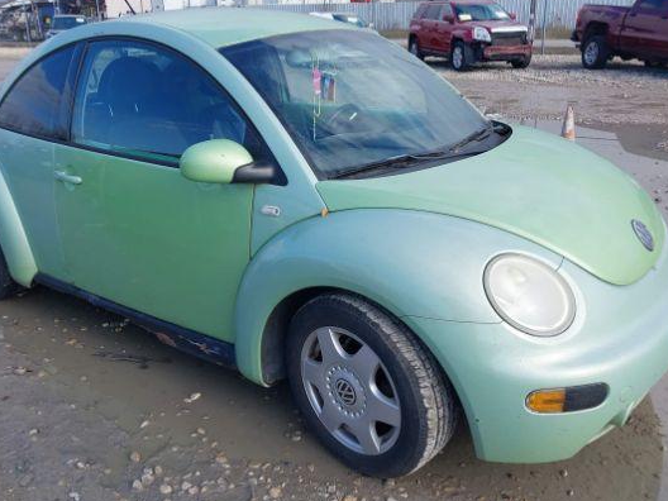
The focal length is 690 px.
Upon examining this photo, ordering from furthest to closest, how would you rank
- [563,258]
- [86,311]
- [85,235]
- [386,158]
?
[86,311], [85,235], [386,158], [563,258]

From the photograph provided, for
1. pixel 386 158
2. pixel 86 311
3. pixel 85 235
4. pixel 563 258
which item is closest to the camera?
pixel 563 258

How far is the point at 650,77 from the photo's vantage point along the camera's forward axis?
1492cm

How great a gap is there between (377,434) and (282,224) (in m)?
0.88

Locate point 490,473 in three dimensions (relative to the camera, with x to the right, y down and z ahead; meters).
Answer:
(0.61, 0.88, 2.75)

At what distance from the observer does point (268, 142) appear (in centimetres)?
274

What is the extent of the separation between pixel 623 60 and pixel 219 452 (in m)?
17.1

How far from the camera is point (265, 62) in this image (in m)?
3.00

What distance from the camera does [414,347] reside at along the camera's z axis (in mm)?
2405

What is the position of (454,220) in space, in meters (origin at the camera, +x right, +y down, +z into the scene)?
(0.42, -0.10, 2.44)

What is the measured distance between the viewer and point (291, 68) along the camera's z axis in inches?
120

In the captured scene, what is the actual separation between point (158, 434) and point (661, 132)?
8.40 meters

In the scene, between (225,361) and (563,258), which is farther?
(225,361)

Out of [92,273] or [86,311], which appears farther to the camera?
[86,311]

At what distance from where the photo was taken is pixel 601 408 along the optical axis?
2306 mm

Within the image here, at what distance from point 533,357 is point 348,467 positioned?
96cm

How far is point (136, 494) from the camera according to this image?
2677 millimetres

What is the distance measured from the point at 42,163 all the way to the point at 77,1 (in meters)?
34.5

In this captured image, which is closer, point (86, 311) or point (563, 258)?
point (563, 258)

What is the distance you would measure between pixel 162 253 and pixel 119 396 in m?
0.78

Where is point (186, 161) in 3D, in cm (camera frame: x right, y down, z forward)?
(-57, -35, 269)

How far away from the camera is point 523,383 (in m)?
2.22

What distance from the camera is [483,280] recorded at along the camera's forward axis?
2.29 metres
